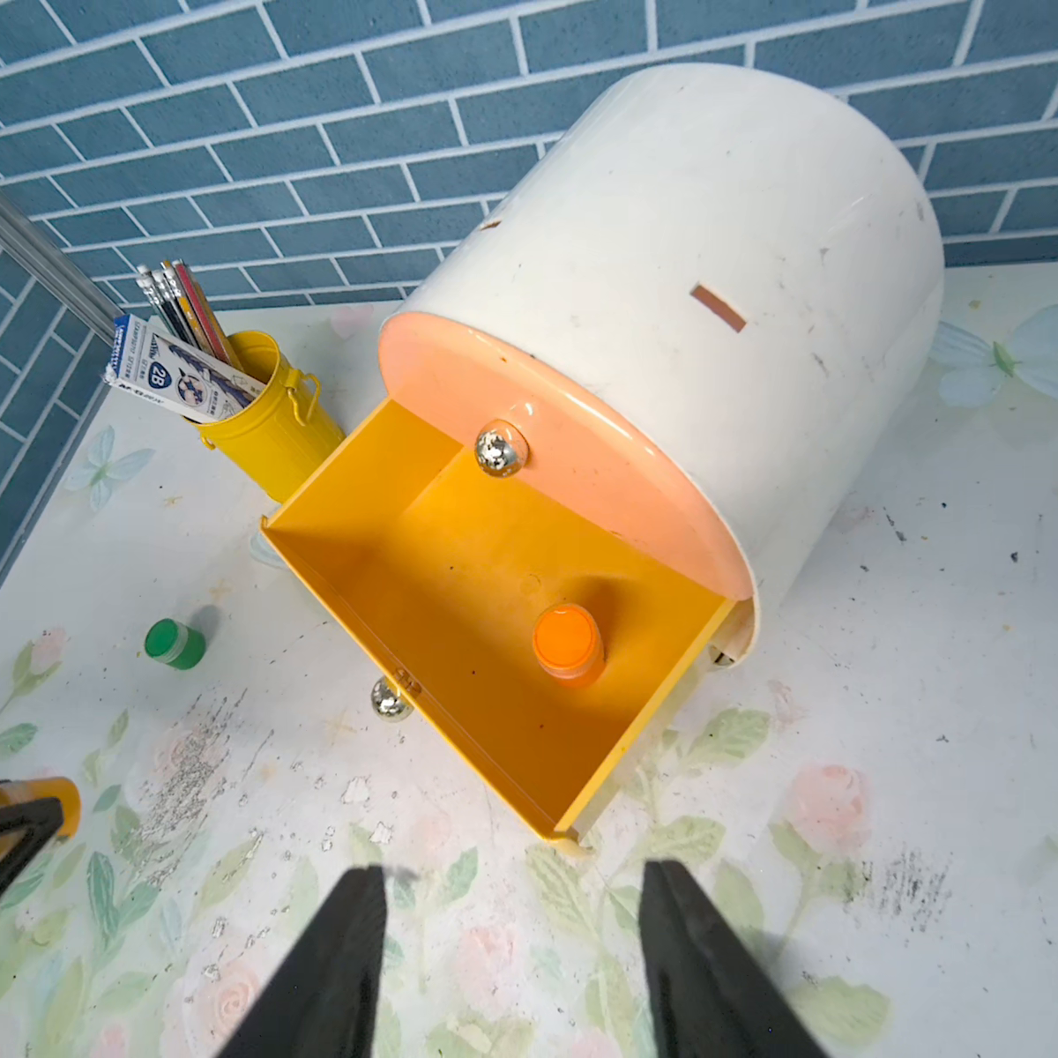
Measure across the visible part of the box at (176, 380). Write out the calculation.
Real size ≈ 4.8 cm
Endpoints: (164, 406), (192, 348)
Size in the image = sqrt((192 - 164)^2 + (406 - 348)^2) = 64 px
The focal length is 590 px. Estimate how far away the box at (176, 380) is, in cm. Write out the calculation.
Depth = focal length * real size / size in the image = 590 * 4.8 / 64 = 44.2 cm
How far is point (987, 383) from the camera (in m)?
0.434
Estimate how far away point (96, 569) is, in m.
0.605
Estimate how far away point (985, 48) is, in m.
0.376
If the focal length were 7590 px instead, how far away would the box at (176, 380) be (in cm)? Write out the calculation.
Depth = focal length * real size / size in the image = 7590 * 4.8 / 64 = 569.2 cm
